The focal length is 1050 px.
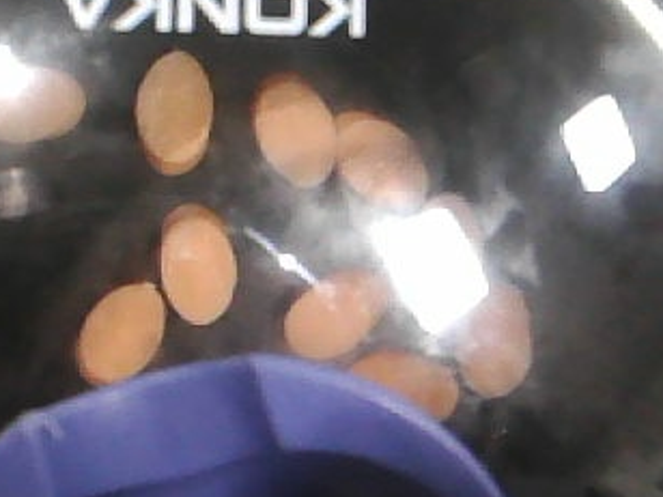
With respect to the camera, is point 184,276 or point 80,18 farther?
point 184,276

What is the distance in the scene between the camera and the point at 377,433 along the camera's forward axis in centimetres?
8.7

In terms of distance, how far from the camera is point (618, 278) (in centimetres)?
22.9

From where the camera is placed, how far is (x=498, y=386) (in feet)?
0.766

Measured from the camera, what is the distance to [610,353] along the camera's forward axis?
0.230 metres

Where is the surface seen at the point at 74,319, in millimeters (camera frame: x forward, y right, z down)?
(224, -56, 15)

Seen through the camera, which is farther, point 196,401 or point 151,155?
point 151,155

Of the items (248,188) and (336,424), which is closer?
(336,424)

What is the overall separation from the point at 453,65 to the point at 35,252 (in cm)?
9.6

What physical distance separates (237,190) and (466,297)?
5.6 cm

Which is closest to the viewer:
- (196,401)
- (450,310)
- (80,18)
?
(196,401)

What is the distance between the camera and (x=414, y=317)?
0.764 ft

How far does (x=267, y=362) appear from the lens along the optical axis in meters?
0.085

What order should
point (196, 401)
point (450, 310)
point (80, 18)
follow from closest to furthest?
1. point (196, 401)
2. point (80, 18)
3. point (450, 310)

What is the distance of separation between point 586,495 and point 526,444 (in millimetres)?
128

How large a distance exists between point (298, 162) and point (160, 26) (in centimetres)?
4.3

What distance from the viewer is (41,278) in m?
0.221

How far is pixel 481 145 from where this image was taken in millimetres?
230

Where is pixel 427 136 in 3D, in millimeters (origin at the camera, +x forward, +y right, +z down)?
(231, 20, -24)

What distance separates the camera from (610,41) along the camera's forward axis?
0.222 meters

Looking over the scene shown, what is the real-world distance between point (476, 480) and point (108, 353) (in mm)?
152

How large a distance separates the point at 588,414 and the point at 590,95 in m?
0.067

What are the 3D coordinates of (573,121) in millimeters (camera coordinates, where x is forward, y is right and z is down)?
(226, 49, -26)
